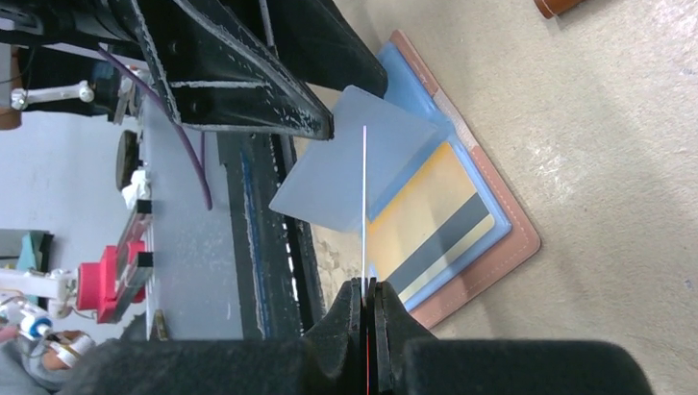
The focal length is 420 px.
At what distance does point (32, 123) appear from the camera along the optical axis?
2.953 meters

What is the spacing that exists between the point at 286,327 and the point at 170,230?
42.6 cm

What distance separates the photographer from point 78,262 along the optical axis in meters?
2.689

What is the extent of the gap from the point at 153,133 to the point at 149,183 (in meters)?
0.104

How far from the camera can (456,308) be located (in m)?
0.204

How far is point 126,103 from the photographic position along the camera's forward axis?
66.90 inches

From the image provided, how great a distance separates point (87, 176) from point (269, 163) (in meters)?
3.060

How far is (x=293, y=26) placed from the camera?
0.229 m

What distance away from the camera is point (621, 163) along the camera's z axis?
5.89 inches

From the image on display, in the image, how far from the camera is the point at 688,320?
5.09 inches

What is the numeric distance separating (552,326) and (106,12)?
272 mm

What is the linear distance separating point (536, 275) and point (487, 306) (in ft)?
0.100

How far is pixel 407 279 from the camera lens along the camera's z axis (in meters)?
0.228

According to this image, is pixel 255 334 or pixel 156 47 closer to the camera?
pixel 156 47

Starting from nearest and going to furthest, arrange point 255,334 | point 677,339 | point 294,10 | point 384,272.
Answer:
1. point 677,339
2. point 294,10
3. point 384,272
4. point 255,334

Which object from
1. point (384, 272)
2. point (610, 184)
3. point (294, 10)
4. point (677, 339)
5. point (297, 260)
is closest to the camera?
point (677, 339)

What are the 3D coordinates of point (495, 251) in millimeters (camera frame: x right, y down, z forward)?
(67, 25, 186)

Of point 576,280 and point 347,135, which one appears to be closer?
point 576,280

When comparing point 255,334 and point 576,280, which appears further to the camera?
point 255,334

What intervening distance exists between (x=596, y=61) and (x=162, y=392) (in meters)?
0.184

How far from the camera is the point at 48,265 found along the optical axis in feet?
8.596

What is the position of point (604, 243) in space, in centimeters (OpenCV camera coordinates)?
(9.8, 1.8, 15.3)

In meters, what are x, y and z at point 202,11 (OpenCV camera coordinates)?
(-0.061, -0.078, 0.178)
